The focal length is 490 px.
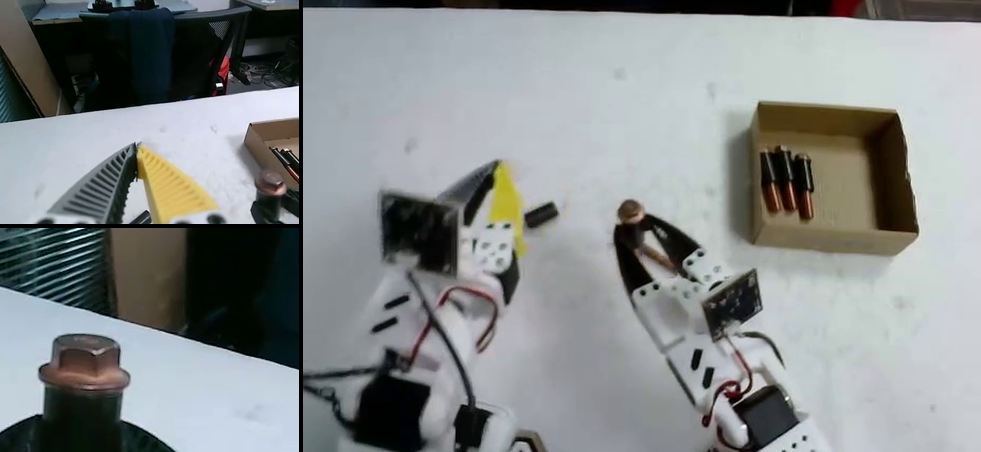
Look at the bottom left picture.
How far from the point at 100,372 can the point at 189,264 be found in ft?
5.173

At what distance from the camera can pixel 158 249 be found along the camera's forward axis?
57.37 inches

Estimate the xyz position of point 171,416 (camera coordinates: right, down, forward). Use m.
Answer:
(0.017, 0.058, 0.377)

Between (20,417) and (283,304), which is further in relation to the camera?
(283,304)

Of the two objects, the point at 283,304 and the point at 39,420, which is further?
the point at 283,304

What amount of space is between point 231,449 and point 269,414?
0.060m

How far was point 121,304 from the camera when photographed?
1353 mm

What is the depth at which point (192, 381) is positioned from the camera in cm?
43.1

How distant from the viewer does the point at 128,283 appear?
53.38 inches

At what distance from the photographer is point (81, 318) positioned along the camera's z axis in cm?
54.7

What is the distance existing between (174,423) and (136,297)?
41.79 inches

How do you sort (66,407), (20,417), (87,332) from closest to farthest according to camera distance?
(66,407)
(20,417)
(87,332)

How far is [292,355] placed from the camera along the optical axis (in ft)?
1.798

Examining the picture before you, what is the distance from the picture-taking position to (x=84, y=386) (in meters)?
0.113

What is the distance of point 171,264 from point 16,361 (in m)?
1.157

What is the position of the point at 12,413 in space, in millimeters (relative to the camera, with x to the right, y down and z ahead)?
(-104, 56, 366)

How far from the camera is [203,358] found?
1.547ft

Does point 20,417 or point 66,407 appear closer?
point 66,407

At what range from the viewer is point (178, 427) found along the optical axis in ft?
1.197

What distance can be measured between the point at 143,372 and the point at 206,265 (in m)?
1.341

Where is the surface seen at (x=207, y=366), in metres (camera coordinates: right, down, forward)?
(0.053, 0.024, 0.458)

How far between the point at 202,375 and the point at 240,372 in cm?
3.6

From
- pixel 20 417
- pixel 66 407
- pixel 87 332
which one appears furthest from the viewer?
pixel 87 332
